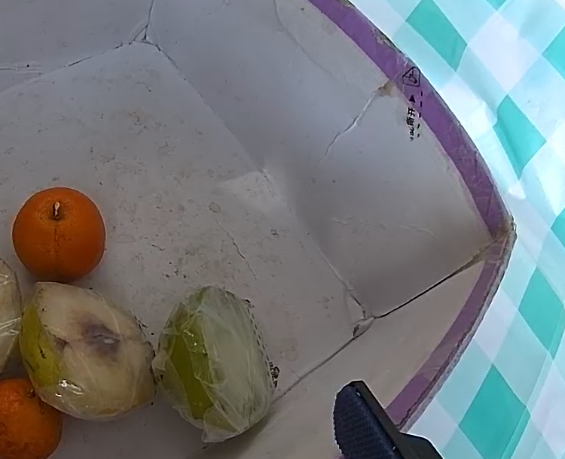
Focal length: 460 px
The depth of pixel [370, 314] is 0.256 m.
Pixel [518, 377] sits 0.297 m from the camera.
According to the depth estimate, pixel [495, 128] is 0.369 m from the camera.
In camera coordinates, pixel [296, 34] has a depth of 0.224 m.
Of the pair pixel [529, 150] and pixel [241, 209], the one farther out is pixel [529, 150].
